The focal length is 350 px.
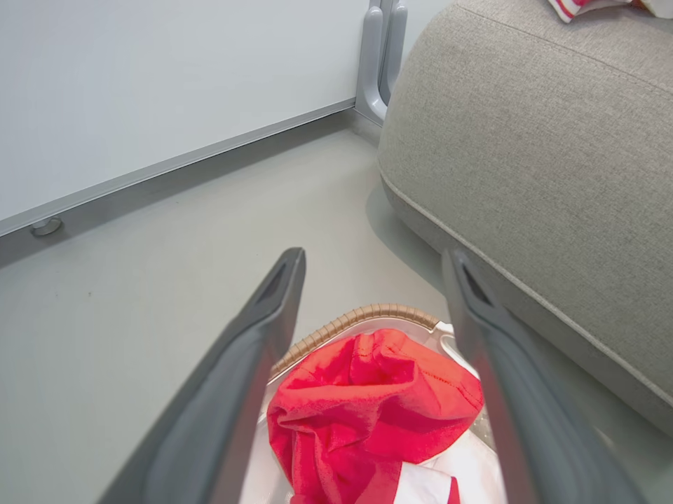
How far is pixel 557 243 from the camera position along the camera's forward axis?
0.990 ft

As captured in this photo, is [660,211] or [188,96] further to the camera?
[188,96]

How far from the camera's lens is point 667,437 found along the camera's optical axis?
0.371 metres

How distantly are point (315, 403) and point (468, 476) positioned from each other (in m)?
0.155

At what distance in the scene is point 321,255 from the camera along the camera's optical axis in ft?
1.648

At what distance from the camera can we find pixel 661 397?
0.295 metres

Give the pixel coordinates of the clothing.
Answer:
[369,406]

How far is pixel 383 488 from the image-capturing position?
21.2 cm

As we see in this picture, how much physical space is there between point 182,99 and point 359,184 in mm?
304

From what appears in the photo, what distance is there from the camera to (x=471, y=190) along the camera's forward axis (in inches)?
13.69

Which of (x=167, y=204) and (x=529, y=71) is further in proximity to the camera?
(x=167, y=204)

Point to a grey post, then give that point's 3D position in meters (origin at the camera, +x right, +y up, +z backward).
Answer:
(381,55), at (0.087, 0.378, -0.630)

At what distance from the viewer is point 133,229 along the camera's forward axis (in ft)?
1.655

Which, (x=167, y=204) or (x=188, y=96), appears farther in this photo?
(x=167, y=204)

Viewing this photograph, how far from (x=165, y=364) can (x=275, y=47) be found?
1.476 feet

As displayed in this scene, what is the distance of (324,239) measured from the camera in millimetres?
523

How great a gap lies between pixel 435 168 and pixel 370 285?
186mm

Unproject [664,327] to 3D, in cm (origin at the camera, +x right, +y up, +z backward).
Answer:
(28.1, -6.6, -26.3)

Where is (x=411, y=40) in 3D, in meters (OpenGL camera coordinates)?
(0.153, 0.430, -0.659)
